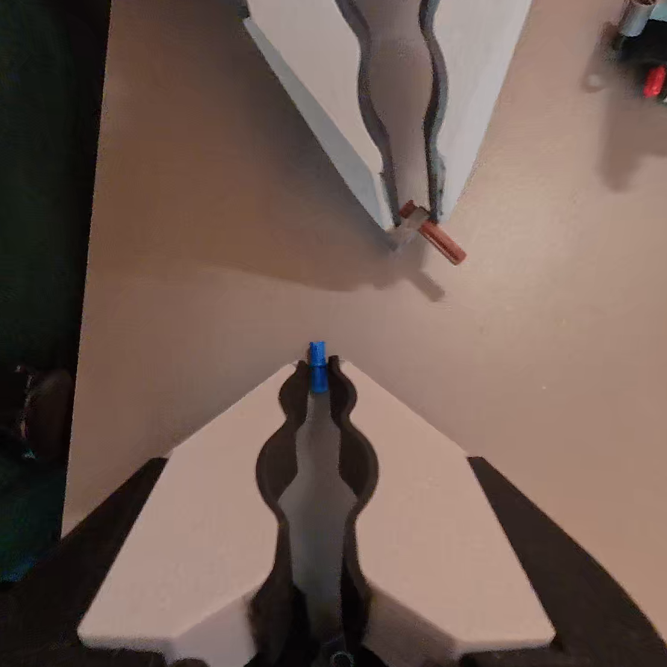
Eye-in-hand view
farther from viewpoint the spot at pixel <286, 400> vs the spot at pixel <78, 473>: the spot at pixel <78, 473>
the spot at pixel <20, 602> vs the spot at pixel <608, 392> nearer: the spot at pixel <20, 602>
the spot at pixel <94, 438> camera range: 152 millimeters
